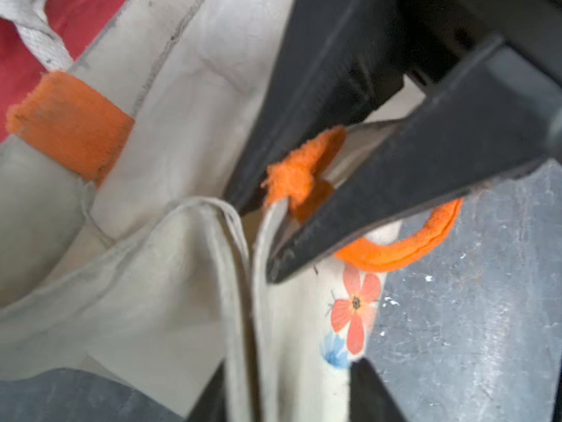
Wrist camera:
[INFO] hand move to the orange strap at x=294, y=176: 0.1 cm to the left / 4.2 cm up / 2.4 cm forward
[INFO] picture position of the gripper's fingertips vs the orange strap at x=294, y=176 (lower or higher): lower
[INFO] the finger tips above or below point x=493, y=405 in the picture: above
